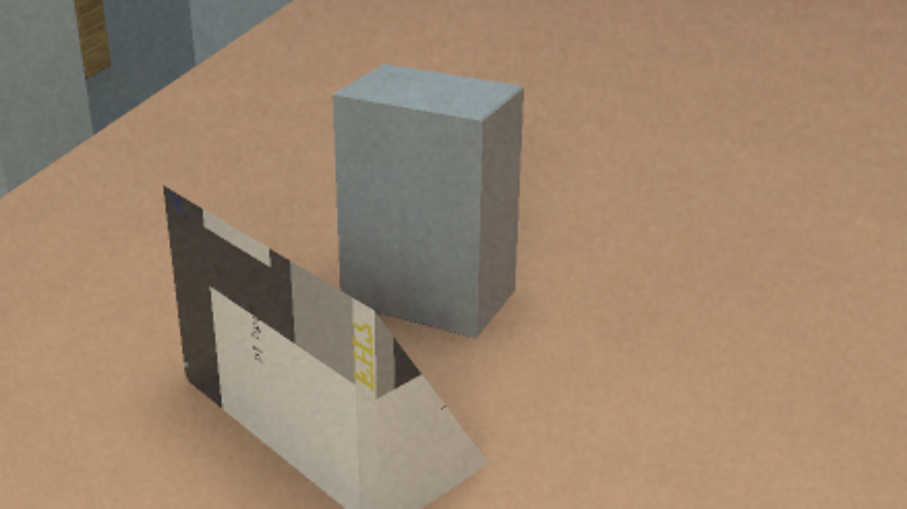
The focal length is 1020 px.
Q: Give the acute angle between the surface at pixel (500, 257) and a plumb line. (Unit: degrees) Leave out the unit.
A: 0
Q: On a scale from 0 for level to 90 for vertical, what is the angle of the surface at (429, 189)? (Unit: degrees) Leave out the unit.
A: 90
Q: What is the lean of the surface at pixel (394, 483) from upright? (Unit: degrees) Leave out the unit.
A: 0
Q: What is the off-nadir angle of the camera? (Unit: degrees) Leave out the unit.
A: 61
